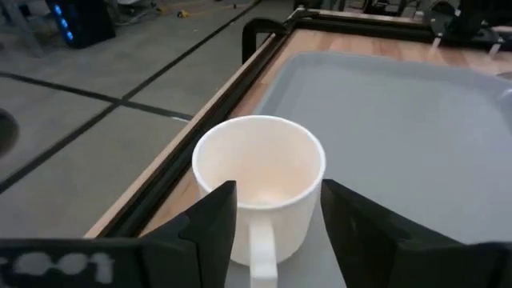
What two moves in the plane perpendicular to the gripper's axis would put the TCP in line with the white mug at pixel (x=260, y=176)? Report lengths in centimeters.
0.8 cm to the left, 4.5 cm down
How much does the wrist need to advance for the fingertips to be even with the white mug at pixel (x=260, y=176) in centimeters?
about 10.5 cm
